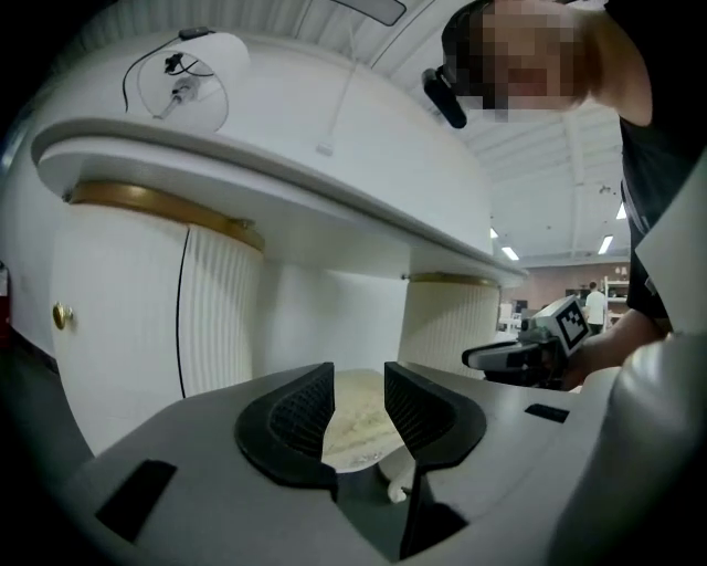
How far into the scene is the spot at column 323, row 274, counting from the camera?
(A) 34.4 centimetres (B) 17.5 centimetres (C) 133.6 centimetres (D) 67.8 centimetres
(D) 67.8 centimetres
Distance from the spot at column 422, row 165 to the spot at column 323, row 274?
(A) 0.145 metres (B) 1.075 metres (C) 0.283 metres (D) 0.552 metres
(B) 1.075 metres
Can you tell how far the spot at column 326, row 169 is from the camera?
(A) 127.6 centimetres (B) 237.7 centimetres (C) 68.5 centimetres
(C) 68.5 centimetres
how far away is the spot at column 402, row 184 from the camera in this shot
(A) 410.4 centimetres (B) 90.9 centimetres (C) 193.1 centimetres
(B) 90.9 centimetres
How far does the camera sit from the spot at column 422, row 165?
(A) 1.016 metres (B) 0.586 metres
(A) 1.016 metres
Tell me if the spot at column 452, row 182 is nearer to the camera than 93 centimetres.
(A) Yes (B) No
(B) No
